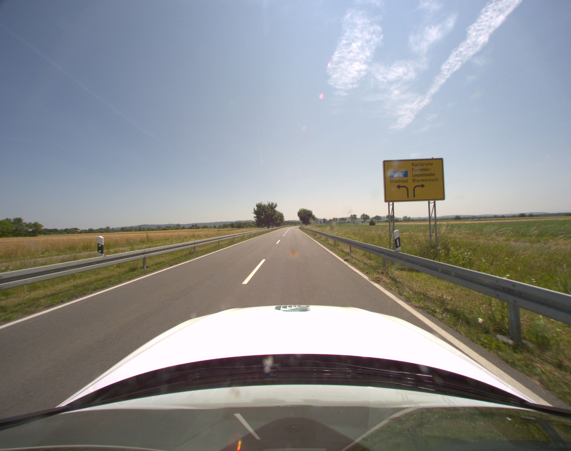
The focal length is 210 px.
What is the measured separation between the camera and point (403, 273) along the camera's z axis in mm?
6435

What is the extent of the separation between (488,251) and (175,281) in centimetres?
898

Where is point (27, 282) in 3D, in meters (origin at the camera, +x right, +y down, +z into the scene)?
(-5.25, 1.15, 4.29)

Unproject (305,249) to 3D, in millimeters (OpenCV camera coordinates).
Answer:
(959, 1513, 12956)

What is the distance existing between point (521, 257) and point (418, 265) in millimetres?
2885

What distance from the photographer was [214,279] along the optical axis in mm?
6135

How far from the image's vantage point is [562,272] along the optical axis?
3.88 m

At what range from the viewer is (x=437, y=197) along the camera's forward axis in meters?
8.89

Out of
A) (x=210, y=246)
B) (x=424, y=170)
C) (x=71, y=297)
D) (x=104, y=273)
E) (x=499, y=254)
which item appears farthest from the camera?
(x=210, y=246)

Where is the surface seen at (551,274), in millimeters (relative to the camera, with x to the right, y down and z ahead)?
(5175, 970, 4221)

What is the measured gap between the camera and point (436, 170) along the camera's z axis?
889 cm

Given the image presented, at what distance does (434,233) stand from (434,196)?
8691 millimetres

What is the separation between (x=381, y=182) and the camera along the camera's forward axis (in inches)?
355

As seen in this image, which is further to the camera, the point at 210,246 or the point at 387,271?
the point at 210,246

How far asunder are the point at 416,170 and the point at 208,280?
352 inches

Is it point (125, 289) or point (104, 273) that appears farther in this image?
point (104, 273)

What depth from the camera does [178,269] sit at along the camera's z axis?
7618mm

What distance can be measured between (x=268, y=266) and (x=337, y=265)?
254 cm

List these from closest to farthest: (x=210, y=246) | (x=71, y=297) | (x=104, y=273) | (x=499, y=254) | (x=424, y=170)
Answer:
(x=71, y=297)
(x=499, y=254)
(x=104, y=273)
(x=424, y=170)
(x=210, y=246)

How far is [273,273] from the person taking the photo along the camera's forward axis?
6698mm

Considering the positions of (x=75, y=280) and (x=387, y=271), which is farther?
(x=75, y=280)

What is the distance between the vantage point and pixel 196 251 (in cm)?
1232

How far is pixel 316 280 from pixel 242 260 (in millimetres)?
4550
